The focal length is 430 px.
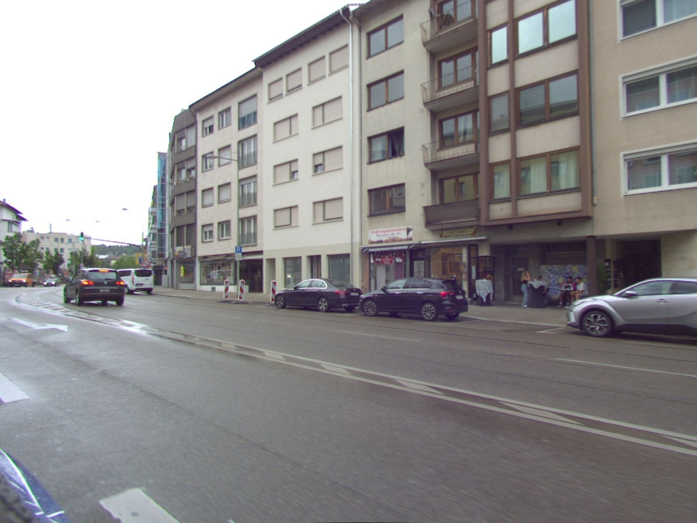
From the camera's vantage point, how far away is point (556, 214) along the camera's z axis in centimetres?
1646

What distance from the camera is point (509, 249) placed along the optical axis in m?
20.7

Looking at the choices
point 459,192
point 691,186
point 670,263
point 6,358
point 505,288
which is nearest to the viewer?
point 6,358

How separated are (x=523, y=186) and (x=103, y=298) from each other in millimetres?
18325

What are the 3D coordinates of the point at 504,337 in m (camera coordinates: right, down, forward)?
(3.99, 1.88, 10.96)

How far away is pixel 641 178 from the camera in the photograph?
50.9 ft

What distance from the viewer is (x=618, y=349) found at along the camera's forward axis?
10497 mm

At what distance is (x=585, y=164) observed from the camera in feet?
51.9

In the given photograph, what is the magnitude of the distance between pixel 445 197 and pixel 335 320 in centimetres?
1212

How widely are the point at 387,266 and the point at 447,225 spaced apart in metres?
4.39

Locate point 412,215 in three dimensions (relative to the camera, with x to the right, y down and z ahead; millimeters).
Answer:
(3260, -2278, 21960)

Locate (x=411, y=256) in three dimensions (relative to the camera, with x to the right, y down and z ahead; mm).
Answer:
(3297, -247, 22606)

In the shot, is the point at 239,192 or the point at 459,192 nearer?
the point at 459,192

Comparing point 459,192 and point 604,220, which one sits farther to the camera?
point 459,192

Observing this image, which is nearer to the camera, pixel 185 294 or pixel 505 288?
pixel 505 288

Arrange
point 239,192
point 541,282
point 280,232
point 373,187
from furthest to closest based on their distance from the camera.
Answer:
point 239,192, point 280,232, point 373,187, point 541,282

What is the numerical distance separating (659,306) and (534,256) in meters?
9.63

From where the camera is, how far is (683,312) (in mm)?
9548

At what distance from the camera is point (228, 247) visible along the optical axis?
3416 cm

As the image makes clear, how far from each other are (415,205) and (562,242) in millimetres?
7070

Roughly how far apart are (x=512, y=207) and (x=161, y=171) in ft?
157

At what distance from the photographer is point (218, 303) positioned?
2540 cm

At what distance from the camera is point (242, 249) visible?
2825 cm
